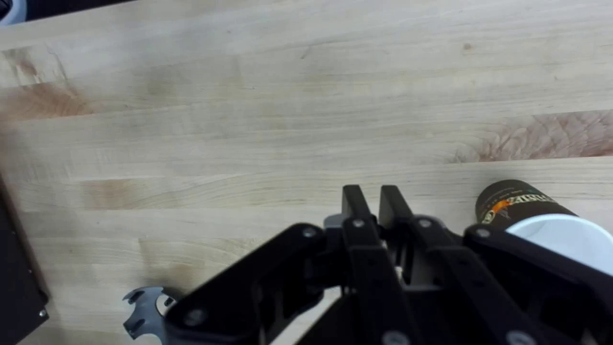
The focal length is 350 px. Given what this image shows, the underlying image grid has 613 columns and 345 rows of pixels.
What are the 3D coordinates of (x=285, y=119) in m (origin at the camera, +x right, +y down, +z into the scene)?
(-0.025, -0.058, 0.374)

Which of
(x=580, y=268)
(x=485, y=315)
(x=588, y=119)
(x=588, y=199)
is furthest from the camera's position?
(x=588, y=199)

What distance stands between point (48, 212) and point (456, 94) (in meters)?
0.556

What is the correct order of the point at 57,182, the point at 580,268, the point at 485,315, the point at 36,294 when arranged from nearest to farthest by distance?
the point at 485,315, the point at 580,268, the point at 57,182, the point at 36,294

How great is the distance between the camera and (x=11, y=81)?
0.443m

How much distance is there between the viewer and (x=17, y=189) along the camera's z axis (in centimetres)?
50.3

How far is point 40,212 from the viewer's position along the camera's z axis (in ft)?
1.664

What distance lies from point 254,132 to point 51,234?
14.55 inches

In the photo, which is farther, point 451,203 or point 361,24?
point 451,203

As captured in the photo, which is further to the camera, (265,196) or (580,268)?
(265,196)

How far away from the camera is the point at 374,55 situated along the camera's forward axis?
0.334 metres

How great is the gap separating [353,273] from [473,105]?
0.951 feet

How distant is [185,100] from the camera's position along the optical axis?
15.55 inches

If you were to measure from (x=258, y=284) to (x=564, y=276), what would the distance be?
85 millimetres

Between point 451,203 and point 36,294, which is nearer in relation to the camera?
point 451,203

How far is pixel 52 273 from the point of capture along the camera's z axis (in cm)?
54.7

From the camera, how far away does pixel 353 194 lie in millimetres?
157

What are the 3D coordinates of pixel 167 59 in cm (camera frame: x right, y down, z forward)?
(-15.4, -12.5, 38.3)

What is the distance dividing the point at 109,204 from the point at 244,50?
28.5 cm

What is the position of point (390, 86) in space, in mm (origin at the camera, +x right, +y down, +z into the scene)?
(79, -85, 339)

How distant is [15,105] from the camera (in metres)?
0.453

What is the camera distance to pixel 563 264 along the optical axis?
4.10 inches

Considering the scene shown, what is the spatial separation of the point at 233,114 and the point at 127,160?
16.2 centimetres
